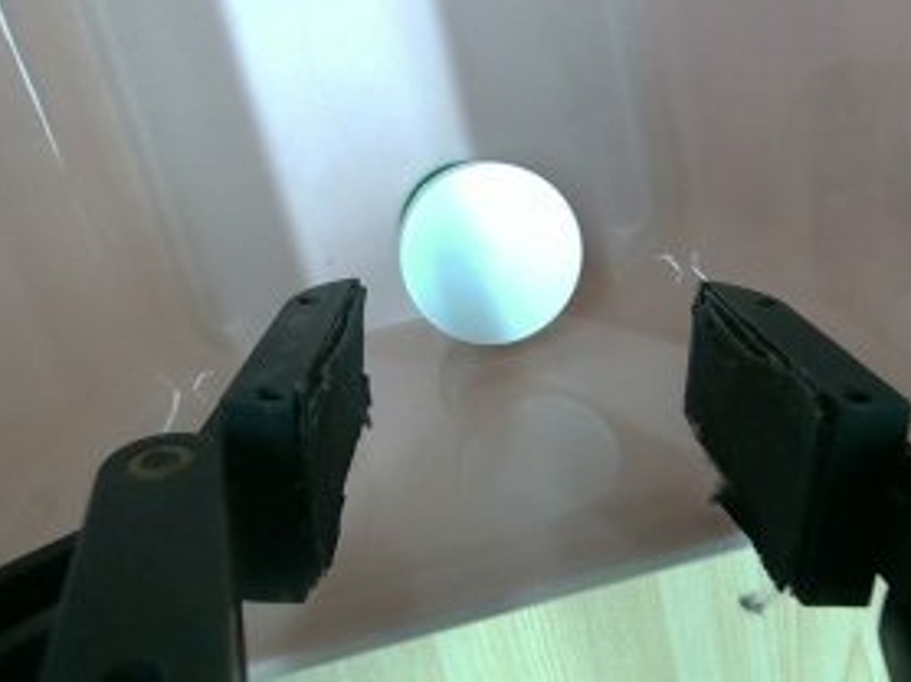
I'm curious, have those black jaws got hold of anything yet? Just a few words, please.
No, nothing yet
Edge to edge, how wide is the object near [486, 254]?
3.9 centimeters
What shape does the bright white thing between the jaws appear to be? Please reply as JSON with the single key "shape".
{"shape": "circle"}
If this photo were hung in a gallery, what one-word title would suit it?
Reflection
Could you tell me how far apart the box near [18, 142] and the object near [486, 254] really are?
13.2 centimeters
